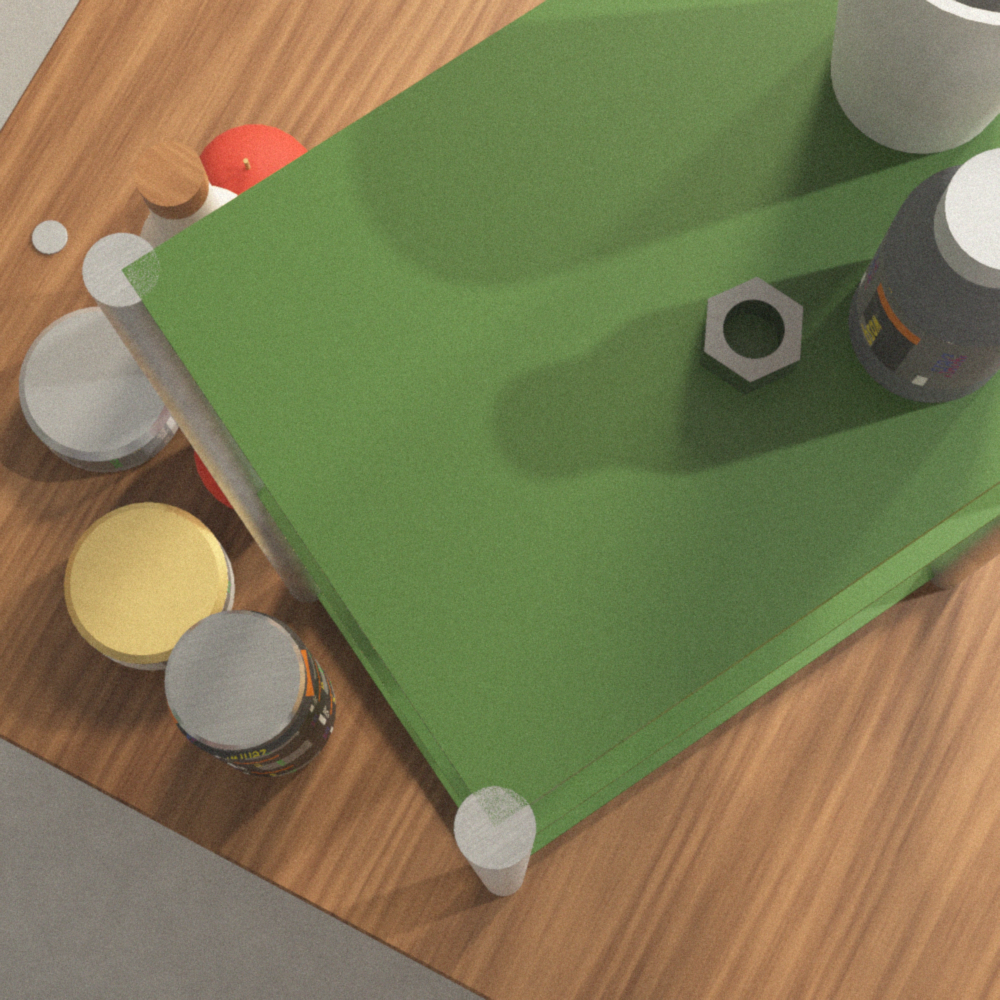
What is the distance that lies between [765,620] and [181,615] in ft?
1.804

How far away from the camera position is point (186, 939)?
1830 mm

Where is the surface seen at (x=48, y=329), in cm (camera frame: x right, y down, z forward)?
(-24.0, -9.1, 106.6)

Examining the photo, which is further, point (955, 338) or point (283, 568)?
point (283, 568)

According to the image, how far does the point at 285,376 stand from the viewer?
55.1 cm

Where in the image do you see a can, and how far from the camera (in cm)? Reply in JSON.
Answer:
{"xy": [91, 396], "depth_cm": 105.7}

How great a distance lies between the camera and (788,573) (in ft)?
1.769

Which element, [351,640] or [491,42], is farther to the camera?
[351,640]

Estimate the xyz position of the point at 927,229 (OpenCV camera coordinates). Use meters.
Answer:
(0.102, -0.065, 0.479)

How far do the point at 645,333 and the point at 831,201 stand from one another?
6.5cm

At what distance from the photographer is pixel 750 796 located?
3.434 ft

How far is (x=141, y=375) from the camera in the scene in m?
1.059

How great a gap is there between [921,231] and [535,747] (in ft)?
0.546

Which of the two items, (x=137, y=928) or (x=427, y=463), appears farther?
(x=137, y=928)

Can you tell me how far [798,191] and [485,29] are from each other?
2.000 feet

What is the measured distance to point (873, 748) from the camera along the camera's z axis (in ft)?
3.449

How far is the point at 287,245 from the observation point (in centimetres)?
55.9

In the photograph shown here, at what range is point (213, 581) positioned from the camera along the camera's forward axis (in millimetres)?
1036

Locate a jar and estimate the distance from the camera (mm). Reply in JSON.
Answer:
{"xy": [250, 693], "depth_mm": 917}
